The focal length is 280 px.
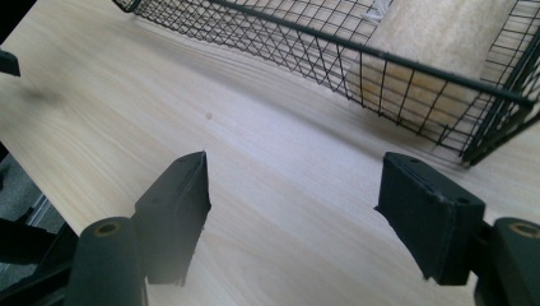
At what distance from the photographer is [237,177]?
210mm

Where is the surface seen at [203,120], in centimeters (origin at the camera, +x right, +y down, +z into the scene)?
(-5.7, -2.8, 23.9)

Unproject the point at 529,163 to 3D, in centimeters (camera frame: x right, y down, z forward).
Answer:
(14.7, 0.6, 15.6)

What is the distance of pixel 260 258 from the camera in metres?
0.186

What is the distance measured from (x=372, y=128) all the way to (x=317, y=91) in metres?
0.051

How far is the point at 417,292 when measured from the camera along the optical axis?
15.2 centimetres

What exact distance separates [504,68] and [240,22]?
21.1 cm

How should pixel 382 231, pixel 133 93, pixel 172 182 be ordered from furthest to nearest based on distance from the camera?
pixel 133 93, pixel 382 231, pixel 172 182

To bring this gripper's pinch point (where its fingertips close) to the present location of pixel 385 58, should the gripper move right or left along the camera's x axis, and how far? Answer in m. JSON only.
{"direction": "right", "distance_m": 0.041}

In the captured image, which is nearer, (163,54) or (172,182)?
(172,182)

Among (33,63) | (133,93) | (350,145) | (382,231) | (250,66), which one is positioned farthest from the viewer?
(33,63)

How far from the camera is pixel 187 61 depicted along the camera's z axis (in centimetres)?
26.8

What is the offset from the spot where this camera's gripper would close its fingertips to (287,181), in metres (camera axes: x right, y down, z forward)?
(0.004, 0.014, 0.084)

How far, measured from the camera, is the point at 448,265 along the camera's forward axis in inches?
2.79

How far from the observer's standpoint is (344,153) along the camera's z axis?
0.191 metres

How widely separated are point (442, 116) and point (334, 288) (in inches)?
4.52

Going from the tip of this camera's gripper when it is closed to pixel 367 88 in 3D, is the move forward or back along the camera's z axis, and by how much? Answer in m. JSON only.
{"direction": "forward", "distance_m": 0.048}

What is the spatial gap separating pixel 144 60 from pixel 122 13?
93 mm

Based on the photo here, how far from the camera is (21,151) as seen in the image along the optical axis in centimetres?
31.2

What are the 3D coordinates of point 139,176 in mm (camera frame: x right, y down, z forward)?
(-114, 21, 243)

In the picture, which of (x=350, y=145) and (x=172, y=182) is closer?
(x=172, y=182)

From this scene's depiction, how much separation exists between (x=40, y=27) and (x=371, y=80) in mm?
470

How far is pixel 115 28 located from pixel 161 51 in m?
0.092

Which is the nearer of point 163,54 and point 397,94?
point 397,94

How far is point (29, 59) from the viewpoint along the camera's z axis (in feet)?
1.215

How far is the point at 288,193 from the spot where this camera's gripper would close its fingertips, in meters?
0.084

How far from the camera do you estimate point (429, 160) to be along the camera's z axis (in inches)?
6.82
